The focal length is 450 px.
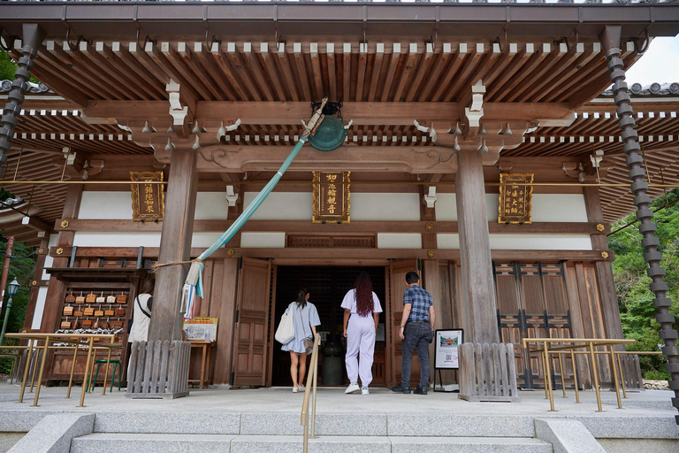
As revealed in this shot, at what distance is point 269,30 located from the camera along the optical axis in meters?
4.85

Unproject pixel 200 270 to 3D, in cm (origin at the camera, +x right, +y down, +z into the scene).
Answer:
(-171, 54, 559)

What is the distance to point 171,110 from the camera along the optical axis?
5.79 meters

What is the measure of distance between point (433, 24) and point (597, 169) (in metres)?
4.90

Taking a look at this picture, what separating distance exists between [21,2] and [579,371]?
9.43 meters

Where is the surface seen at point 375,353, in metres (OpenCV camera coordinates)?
(0.80, 2.83, 10.16)

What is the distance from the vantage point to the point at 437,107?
622 cm

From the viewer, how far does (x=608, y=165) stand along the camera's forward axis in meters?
8.32

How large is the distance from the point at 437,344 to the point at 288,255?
3006mm

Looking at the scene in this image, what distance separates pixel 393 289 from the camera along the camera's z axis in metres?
8.27

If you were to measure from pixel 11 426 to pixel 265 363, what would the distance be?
4829 mm

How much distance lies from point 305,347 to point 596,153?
19.8ft

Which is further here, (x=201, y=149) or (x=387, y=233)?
(x=387, y=233)

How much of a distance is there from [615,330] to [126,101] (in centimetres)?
851

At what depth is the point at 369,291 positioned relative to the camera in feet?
21.6

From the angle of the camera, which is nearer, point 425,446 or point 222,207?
point 425,446

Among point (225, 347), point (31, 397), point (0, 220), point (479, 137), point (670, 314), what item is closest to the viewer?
point (670, 314)

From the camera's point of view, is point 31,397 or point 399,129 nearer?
point 31,397

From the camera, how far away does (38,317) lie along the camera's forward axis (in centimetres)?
877

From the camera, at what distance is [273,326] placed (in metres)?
8.58

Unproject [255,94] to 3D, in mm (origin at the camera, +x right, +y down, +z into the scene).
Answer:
(-1102, -1743, 6000)

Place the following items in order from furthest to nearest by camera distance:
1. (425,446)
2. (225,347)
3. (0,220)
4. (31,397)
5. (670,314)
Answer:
(0,220) → (225,347) → (31,397) → (670,314) → (425,446)

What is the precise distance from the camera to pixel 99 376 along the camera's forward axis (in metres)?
7.73
